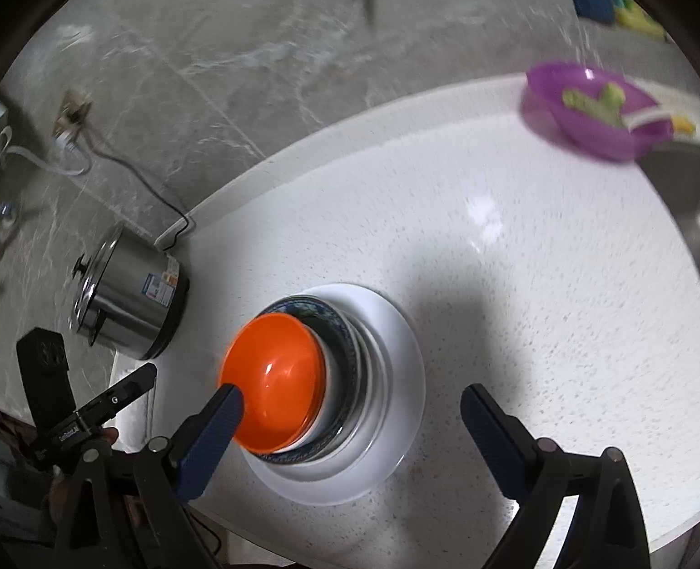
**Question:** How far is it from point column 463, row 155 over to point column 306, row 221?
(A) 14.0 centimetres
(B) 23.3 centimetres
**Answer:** (B)

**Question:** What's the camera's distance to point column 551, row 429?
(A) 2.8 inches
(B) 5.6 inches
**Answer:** (B)

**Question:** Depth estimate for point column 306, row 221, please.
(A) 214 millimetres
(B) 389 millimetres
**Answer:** (B)

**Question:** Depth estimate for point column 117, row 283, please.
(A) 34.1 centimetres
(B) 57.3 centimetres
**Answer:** (A)

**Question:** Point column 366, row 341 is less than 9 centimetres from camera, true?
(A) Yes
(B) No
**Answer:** (B)

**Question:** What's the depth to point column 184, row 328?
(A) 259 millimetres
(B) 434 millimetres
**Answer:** (B)

